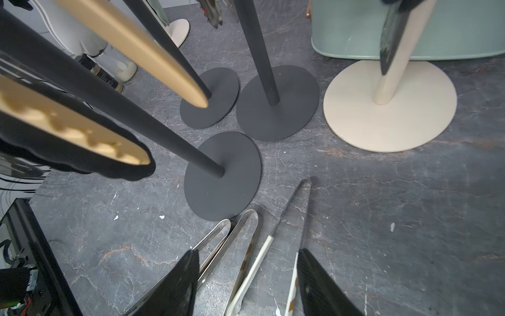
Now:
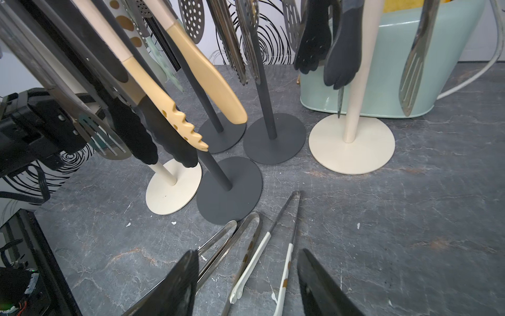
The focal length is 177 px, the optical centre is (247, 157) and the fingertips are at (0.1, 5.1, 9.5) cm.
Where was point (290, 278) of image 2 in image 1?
[296, 297]
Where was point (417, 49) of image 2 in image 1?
out of view
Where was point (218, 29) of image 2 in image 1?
out of view
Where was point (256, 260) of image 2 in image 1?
[256, 268]
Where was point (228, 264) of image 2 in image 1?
[223, 270]
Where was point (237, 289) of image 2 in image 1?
[236, 302]
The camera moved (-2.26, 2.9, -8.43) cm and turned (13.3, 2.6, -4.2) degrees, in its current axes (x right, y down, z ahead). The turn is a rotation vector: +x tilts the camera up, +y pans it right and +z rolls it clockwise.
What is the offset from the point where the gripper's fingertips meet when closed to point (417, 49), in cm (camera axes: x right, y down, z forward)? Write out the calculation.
Match in image 1: out of view, so can't triangulate
Depth by eye ≈ 15.8 cm
Right of the camera ≈ 15.3 cm
Down from the camera ≈ -9.0 cm
Offset = (right, down, depth) - fingertips = (15.3, -9.0, 15.8) - (0.1, 5.1, 9.5) = (15.2, -14.1, 6.3) cm
Is that point where the fingertips would close? no
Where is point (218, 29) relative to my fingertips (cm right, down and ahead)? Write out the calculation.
Match in image 1: out of view, so can't triangulate
Depth by eye ≈ 20.3 cm
Right of the camera ≈ -3.3 cm
Down from the camera ≈ -13.7 cm
Offset = (right, down, depth) - fingertips = (-3.3, -13.7, 20.3) - (0.1, 5.1, 9.5) = (-3.4, -18.8, 10.8) cm
Is that point where the fingertips would close? no
